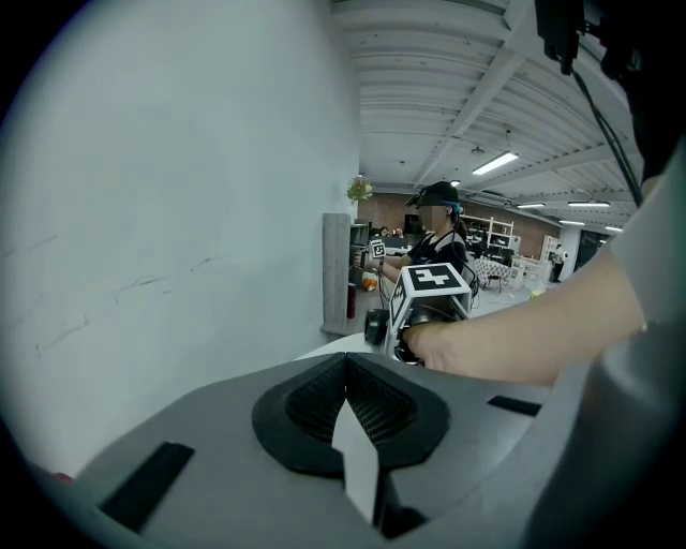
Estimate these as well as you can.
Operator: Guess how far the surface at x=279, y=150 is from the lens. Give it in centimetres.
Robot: Approx. 37 centimetres
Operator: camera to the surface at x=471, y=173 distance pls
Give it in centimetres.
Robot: Approx. 320 centimetres
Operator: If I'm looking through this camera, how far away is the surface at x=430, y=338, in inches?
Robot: Approx. 6 inches
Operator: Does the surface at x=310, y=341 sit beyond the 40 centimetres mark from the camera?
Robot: Yes
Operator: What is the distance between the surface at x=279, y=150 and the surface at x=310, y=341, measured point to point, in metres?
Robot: Approx. 0.78 metres
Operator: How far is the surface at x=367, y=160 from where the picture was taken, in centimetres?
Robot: Approx. 358 centimetres
